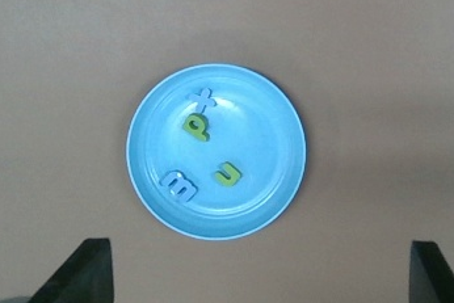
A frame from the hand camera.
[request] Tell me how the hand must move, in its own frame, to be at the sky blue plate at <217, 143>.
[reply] 77 millimetres to the left, 50 millimetres down and 418 millimetres forward
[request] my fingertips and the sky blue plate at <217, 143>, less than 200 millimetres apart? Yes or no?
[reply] no
